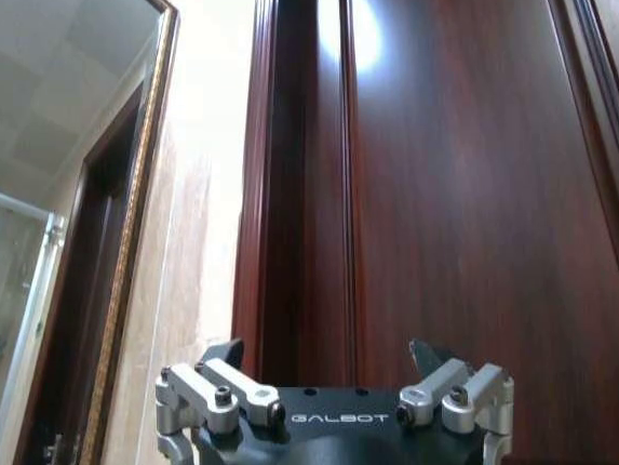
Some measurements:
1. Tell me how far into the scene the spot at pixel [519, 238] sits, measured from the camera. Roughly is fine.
roughly 46 centimeters
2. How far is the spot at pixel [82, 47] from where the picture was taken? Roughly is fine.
roughly 140 centimeters
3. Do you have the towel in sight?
no
